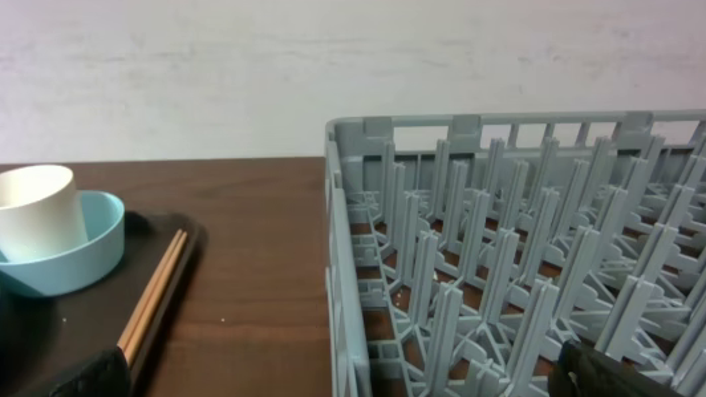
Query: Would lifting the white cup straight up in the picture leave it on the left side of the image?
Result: Yes
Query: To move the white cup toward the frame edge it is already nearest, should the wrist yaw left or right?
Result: Right
